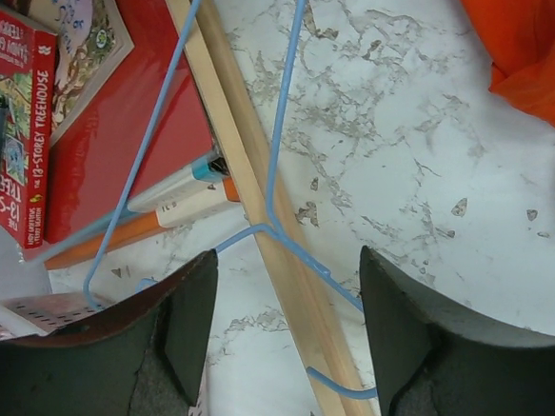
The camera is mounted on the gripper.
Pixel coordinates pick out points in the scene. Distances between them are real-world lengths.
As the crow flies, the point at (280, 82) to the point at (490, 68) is twelve centimetres.
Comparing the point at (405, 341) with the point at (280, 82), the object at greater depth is the point at (280, 82).
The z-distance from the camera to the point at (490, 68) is eighteen centimetres.
